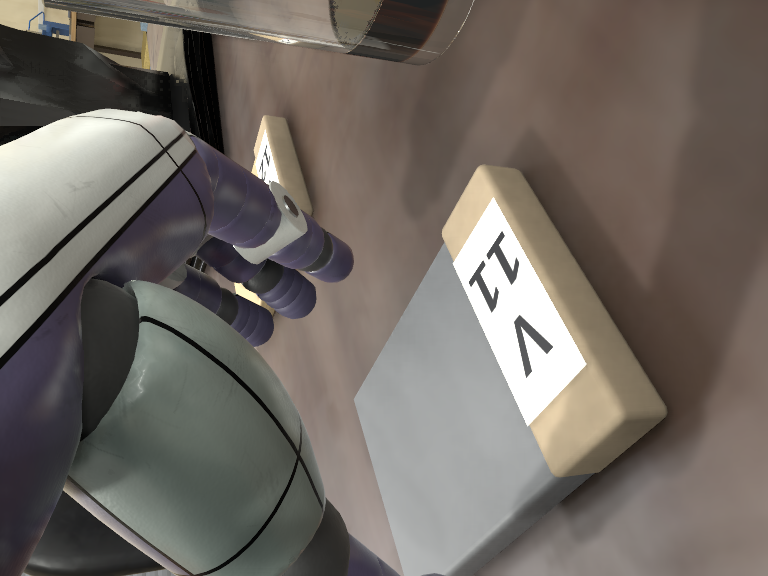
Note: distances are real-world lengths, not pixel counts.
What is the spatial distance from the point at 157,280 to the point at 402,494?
12.5 cm

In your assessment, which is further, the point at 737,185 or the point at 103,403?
the point at 737,185

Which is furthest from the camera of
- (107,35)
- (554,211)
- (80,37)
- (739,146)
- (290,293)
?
(107,35)

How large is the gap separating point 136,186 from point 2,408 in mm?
46

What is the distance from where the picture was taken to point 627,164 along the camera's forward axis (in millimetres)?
141

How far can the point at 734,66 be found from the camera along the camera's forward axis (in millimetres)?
119

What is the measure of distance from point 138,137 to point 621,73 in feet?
0.333

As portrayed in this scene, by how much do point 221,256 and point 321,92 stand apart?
157 millimetres

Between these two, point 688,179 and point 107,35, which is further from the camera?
point 107,35

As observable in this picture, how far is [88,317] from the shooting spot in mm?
77

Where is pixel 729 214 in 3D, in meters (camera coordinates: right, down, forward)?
(0.063, -0.013, 0.119)

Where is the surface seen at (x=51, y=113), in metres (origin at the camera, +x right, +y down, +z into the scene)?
(-0.261, -0.137, 0.513)

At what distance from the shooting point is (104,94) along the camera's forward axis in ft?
1.779

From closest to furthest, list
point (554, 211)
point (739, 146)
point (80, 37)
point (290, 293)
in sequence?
point (739, 146) → point (554, 211) → point (290, 293) → point (80, 37)

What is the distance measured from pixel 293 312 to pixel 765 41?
0.141m

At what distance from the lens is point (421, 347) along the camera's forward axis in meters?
0.196

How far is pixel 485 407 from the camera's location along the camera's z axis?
16.5 centimetres

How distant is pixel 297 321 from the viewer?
337 millimetres

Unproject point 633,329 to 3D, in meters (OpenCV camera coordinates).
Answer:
(0.053, 0.009, 0.138)

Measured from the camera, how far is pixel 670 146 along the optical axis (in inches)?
5.16

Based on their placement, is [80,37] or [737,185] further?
[80,37]

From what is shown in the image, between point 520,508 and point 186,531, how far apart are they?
92 mm

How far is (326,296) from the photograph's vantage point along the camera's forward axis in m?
0.301
